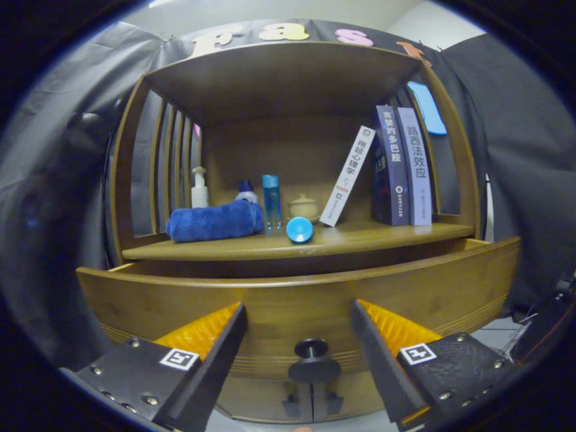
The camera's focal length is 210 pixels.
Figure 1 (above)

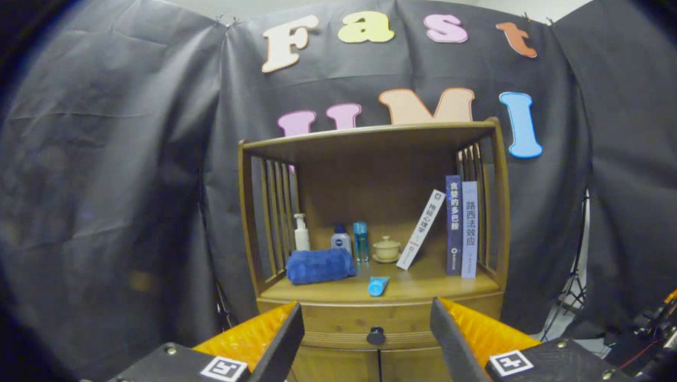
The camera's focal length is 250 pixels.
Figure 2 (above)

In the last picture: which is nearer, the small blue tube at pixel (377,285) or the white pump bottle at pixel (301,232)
The small blue tube
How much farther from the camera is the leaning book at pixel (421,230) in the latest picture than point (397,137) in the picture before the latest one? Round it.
11 inches
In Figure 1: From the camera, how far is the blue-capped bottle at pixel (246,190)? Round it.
~21 inches
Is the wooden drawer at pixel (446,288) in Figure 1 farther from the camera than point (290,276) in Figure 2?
No
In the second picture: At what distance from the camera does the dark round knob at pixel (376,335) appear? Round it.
~17 inches
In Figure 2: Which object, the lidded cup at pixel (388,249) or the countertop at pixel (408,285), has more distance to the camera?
The lidded cup
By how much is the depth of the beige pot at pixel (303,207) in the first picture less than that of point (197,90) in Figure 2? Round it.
14 inches
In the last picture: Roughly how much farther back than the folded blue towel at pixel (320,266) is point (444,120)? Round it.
~7 inches
